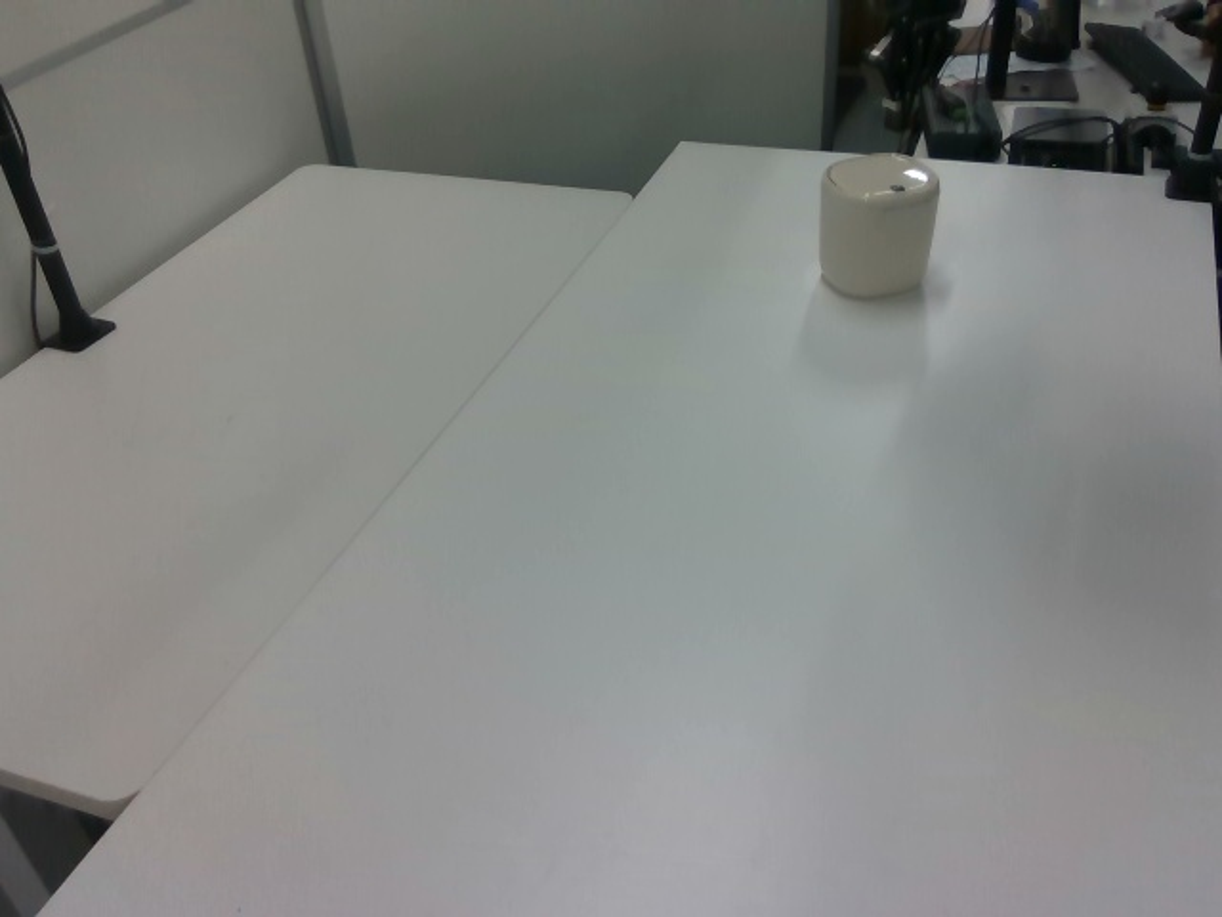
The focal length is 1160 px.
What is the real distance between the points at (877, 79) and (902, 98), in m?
0.044
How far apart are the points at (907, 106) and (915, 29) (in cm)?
8.3
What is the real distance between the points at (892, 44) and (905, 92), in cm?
6.2
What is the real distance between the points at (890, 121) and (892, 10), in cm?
12.1
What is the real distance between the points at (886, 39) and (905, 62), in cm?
3.4
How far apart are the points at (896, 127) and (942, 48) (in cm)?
8.6
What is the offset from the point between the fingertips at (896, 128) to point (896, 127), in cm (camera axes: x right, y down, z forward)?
-0.3, 0.2, -1.3
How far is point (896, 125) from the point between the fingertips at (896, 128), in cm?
1.5
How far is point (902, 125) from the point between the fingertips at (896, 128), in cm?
1.5
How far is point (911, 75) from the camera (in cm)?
114.5
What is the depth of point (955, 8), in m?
1.099
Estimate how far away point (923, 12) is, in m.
1.088
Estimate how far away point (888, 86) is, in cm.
113.8
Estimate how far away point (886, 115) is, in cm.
119.0
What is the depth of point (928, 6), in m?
1.085
